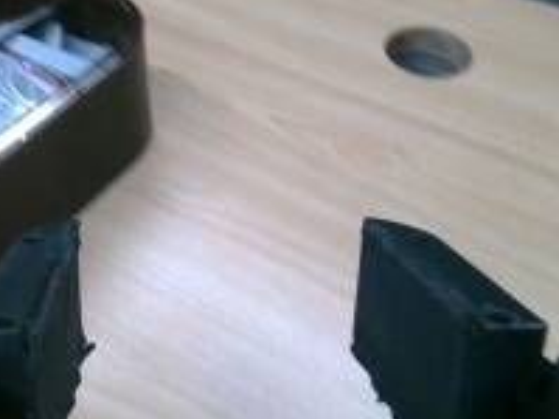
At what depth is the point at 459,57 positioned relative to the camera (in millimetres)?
383

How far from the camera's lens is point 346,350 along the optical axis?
9.94 inches

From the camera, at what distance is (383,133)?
0.34 meters

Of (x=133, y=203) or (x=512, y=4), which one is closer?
(x=133, y=203)

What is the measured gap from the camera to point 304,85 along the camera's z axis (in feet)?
1.17

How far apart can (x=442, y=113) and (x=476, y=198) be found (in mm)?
59

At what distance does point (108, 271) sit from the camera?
26.3 cm

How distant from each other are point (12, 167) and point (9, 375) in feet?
0.59

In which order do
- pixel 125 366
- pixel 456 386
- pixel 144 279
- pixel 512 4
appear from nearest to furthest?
pixel 456 386 → pixel 125 366 → pixel 144 279 → pixel 512 4

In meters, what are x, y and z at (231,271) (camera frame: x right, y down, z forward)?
(-0.022, 0.027, 0.271)

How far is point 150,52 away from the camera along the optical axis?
36.6 centimetres

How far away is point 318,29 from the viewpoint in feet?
1.28

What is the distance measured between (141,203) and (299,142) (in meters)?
0.09

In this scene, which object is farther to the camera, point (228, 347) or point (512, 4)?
point (512, 4)

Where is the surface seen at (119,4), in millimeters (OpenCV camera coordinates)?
(-77, -99, 286)

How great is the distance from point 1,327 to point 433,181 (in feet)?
0.89

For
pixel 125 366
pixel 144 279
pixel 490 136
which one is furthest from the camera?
pixel 490 136

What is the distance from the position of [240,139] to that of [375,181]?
7.1 centimetres

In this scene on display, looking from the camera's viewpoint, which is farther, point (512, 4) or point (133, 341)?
point (512, 4)

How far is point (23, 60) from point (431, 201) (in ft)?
0.67

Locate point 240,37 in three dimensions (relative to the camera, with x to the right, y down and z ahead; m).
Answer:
(-0.025, -0.105, 0.380)

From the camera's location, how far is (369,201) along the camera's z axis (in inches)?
11.98

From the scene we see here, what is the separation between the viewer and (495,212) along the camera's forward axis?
1.007ft
